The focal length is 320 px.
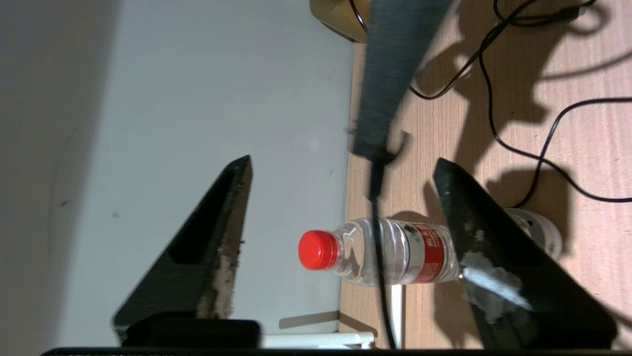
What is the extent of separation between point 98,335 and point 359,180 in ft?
1.374

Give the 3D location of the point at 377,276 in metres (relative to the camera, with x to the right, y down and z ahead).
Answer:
(0.058, 0.088, 0.299)

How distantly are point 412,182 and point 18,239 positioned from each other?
462 mm

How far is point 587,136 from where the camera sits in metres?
0.310

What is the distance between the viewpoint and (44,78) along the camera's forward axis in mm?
331

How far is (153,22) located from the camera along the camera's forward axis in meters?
0.407

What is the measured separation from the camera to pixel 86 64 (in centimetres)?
35.5

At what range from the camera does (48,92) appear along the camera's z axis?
331 mm

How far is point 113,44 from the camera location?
374mm

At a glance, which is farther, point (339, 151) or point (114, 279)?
point (339, 151)

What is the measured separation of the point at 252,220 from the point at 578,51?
429 millimetres

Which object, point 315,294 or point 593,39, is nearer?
point 593,39

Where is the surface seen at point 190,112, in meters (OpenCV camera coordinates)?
(-0.163, -0.090, 0.422)

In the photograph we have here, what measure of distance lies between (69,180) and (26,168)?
0.115ft

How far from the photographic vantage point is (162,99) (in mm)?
401

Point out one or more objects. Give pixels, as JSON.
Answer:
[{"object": "water bottle", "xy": [389, 252]}]

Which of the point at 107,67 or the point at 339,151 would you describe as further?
the point at 339,151

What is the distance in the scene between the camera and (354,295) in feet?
1.750
